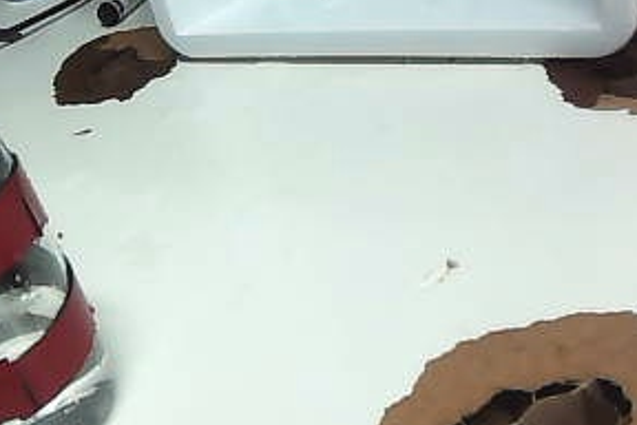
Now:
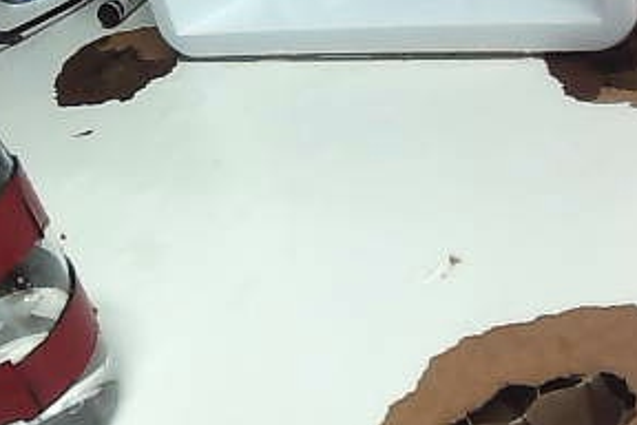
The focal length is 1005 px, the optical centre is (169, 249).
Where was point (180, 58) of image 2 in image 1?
[179, 58]
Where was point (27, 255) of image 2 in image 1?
[26, 254]
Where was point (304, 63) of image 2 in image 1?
[303, 65]
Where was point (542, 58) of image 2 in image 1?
[542, 64]
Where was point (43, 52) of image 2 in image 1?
[42, 50]
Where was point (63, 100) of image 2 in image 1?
[61, 99]
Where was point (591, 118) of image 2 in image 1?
[589, 125]
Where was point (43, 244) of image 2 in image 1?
[41, 243]
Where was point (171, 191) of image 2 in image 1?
[169, 191]
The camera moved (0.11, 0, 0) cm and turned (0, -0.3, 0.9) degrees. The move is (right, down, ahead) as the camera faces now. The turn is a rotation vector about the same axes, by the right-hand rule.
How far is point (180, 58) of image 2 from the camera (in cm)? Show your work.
Match in image 1: (179, 58)
Lens distortion: small
With the camera's turn undone = (179, 58) rotated by (0, 0.3, -0.9) degrees = (181, 58)
Parallax in x = 181 - 180 = 1 px, too small to triangulate
Depth by eye: about 57.4 cm
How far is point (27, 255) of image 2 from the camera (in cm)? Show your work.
Match in image 1: (26, 254)
Lens distortion: small
With the camera's turn undone = (26, 254) rotated by (0, 0.3, -0.9) degrees = (31, 256)
Parallax in x = 31 - 27 = 4 px, too small to triangulate
Depth by eye: about 30.2 cm
